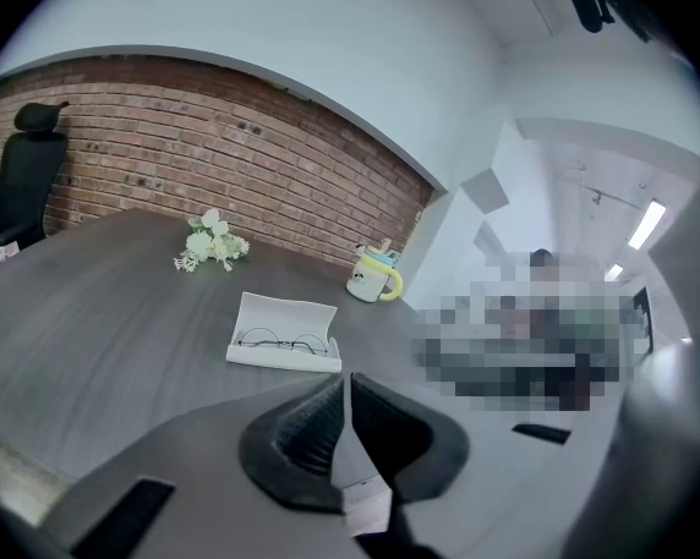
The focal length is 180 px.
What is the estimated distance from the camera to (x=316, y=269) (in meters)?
0.683

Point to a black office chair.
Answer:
(28, 158)

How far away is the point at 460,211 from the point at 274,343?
4.033 feet

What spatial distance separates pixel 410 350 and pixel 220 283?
456 millimetres

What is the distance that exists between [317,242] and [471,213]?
101.7 centimetres

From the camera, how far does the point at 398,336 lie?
0.465 m

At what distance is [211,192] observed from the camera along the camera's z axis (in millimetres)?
646

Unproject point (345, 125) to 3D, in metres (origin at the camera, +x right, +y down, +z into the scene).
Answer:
(-0.015, -0.743, 0.745)

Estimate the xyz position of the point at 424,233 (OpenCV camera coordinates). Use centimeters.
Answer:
(46.6, -29.4, 110.8)

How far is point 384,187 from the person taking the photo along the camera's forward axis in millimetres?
973

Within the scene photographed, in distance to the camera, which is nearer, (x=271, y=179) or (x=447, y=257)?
(x=271, y=179)

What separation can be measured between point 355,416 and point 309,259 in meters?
0.705

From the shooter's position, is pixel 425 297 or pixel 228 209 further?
pixel 425 297

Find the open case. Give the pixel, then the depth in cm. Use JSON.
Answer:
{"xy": [284, 334], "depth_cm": 28.5}

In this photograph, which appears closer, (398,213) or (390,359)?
(390,359)

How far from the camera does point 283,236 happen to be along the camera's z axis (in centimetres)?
87.0

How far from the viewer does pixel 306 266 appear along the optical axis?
26.50 inches

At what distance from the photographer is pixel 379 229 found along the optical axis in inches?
42.47

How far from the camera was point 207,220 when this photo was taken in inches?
14.23
